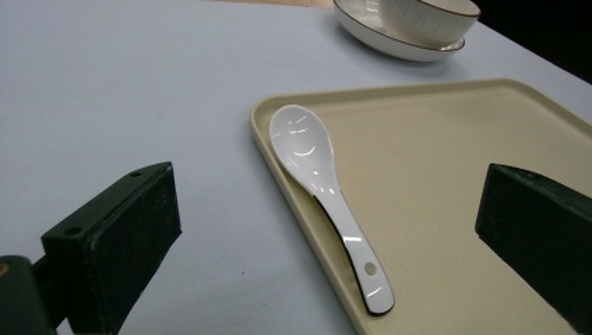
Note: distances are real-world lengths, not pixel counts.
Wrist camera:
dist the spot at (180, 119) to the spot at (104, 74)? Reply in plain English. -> Around 7.5cm, point to point.
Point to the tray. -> (453, 173)
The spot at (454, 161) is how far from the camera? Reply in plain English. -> Maybe 25.0cm.
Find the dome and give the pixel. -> I can't spot any dome.
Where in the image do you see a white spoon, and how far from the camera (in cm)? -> (328, 194), 18.5cm
